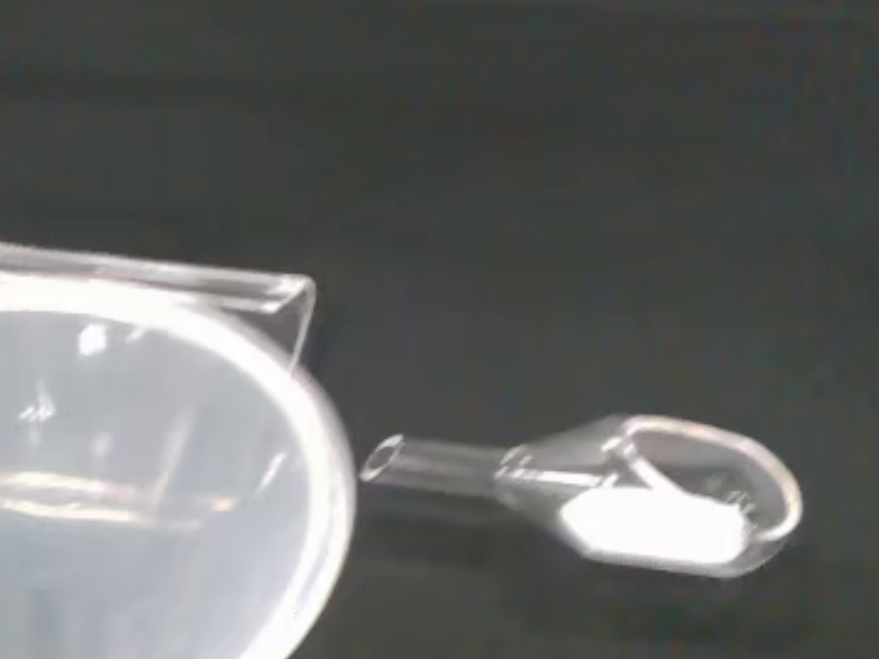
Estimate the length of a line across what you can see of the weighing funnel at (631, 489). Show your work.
Real size ≈ 10.8 cm
Edge pixels: (377, 451), (801, 515)
Size in pixels = √((801 − 377)² + (515 − 451)²) = 429 px
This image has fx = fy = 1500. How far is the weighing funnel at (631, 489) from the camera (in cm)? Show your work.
Distance from the camera = focal length × real size / size in pixels = 1500 × 10.8 / 429 = 37.8 cm
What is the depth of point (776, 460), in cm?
38.0
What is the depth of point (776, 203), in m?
0.482
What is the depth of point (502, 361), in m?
0.433
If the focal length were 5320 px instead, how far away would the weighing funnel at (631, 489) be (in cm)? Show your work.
Distance from the camera = focal length × real size / size in pixels = 5320 × 10.8 / 429 = 133.9 cm
